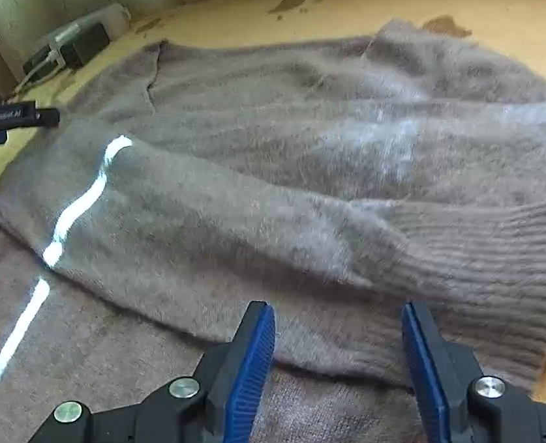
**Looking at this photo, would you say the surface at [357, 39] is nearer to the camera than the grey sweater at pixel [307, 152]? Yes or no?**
No.

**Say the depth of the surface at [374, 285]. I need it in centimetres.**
13.3 centimetres.

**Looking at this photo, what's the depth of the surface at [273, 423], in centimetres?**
13.0 centimetres.

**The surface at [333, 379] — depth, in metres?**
0.132 metres.

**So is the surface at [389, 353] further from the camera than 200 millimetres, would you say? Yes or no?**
No.

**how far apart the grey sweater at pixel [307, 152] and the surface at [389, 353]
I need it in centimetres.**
10.7 centimetres.

